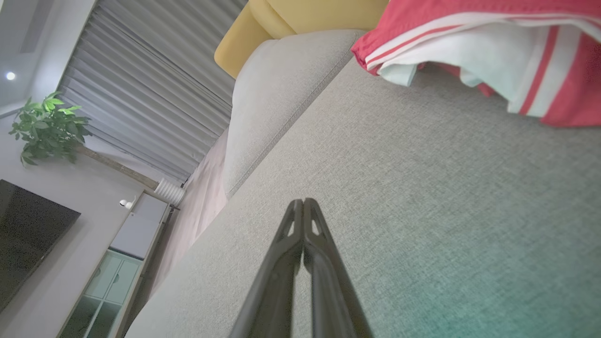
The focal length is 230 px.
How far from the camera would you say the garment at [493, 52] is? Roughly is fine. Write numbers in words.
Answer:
One hundred ten millimetres
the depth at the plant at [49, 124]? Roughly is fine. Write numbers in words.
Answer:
Two thousand three hundred eighty millimetres
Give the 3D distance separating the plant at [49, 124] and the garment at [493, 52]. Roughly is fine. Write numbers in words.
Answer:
Three thousand six hundred seventy-six millimetres
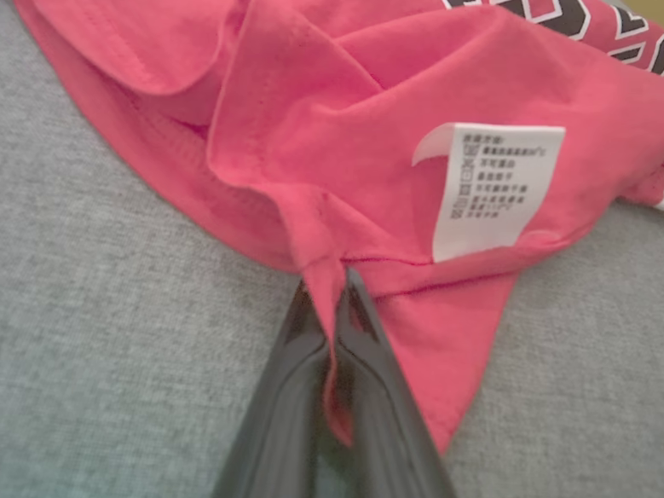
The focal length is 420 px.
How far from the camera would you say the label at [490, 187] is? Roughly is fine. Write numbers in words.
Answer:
Ninety-nine millimetres
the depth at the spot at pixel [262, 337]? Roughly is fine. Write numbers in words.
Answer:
Ninety-one millimetres
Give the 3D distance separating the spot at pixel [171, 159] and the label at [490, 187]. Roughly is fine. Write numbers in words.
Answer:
Seventy-nine millimetres
